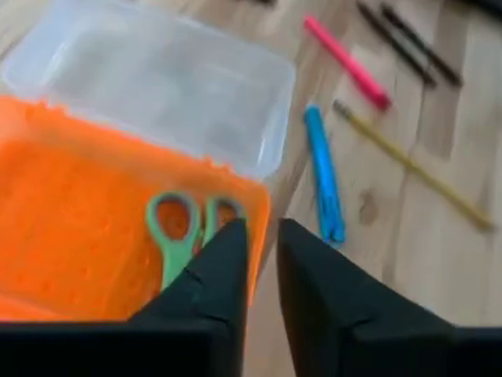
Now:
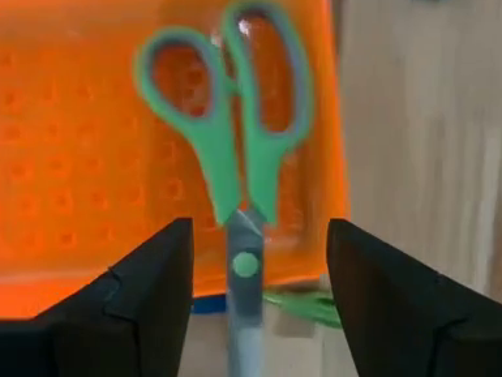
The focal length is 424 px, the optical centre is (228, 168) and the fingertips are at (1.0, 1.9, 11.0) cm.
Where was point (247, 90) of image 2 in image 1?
[208, 239]
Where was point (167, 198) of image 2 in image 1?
[127, 289]
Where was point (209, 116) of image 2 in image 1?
[180, 243]
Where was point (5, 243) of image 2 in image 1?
[5, 273]
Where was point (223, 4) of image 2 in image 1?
[212, 192]
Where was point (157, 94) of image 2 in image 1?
[155, 220]
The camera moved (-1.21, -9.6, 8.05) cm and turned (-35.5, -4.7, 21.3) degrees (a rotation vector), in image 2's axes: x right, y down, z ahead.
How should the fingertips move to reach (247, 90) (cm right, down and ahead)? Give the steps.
In image 1: (208, 239)
Lens distortion: small
Without the rotation = (208, 239) rotated by (35.5, 4.7, -21.3) degrees = (220, -36)
Disparity in y = -36 - 90 = -126 px
Pixels from centre = -36 - 168 = -204 px
Depth = (focal length × move down - pixels from centre × move ahead) / disparity = (424 × (-9.6) - (-204) × 8.05) / (-126) = (-4070.4 - (-1642.2)) / (-126) = -2428.2 / (-126) = 19.3 cm
Right of the camera = (x - centre x) × depth / focal length = (247 - 228) × 19.3 / 424 = 0.9 cm
Down from the camera = (y - centre y) × depth / focal length = (90 - 168) × 19.3 / 424 = -3.6 cm
From the fingertips = (right, down, depth) - fingertips = (0.9, -3.6, 19.3) - (1.0, 1.9, 11.0) = (-0.1, -5.5, 8.3) cm
Would closing now pinch that exact spot? no
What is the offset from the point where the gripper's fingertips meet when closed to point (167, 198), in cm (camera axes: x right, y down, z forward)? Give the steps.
In image 1: (127, 289)
Lens distortion: small
Without the rotation = (127, 289) rotated by (35.5, 4.7, -21.3) degrees = (164, 46)
Disparity in y = 46 - 198 = -152 px
Pixels from centre = 46 - 168 = -122 px
Depth = (focal length × move down - pixels from centre × move ahead) / disparity = (424 × (-9.6) - (-122) × 8.05) / (-152) = (-4070.4 - (-982.1)) / (-152) = -3088.3 / (-152) = 20.3 cm
Right of the camera = (x - centre x) × depth / focal length = (167 - 228) × 20.3 / 424 = -2.9 cm
Down from the camera = (y - centre y) × depth / focal length = (198 - 168) × 20.3 / 424 = 1.4 cm
From the fingertips = (right, down, depth) - fingertips = (-2.9, 1.4, 20.3) - (1.0, 1.9, 11.0) = (-3.9, -0.5, 9.3) cm
Would closing now pinch that exact spot? no
